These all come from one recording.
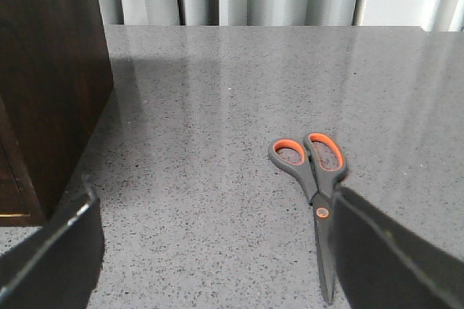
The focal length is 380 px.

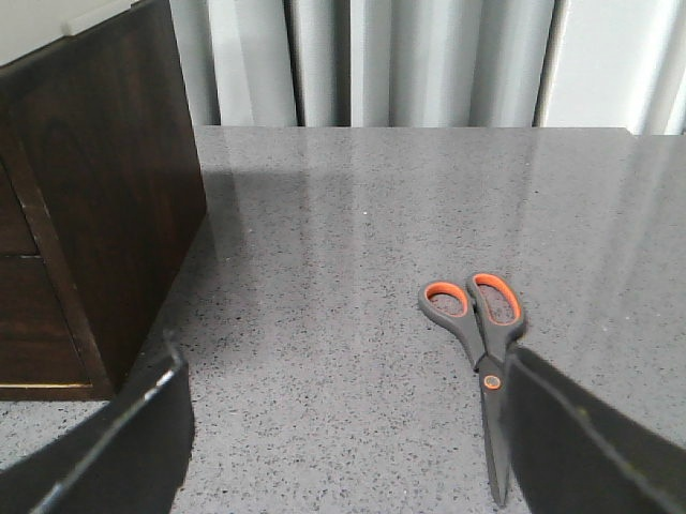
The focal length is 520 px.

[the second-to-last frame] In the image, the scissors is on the right.
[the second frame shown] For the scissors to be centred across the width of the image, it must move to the left.
